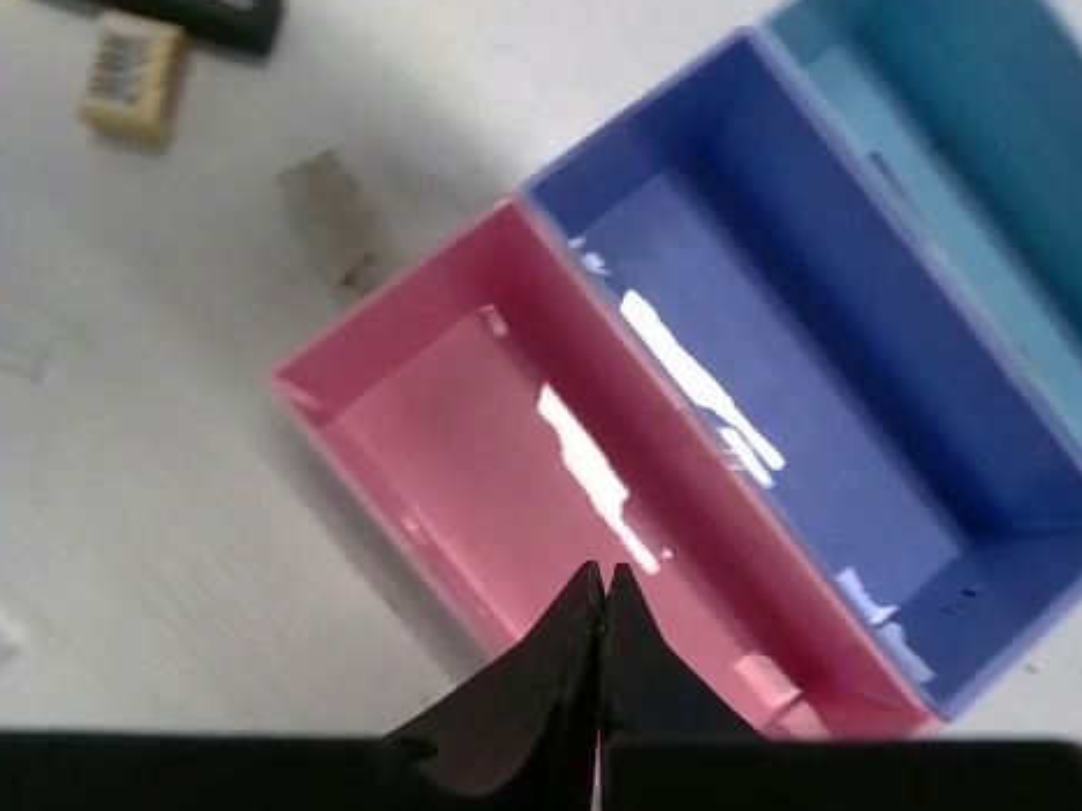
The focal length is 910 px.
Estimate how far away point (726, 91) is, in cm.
25.0
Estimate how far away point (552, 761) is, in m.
0.077
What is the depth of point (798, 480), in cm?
29.2
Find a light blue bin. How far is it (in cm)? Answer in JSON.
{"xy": [969, 100], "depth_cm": 28.4}
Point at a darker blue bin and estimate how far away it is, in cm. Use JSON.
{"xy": [730, 232], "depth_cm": 29.3}
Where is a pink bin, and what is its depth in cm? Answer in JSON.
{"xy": [499, 425], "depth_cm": 27.9}
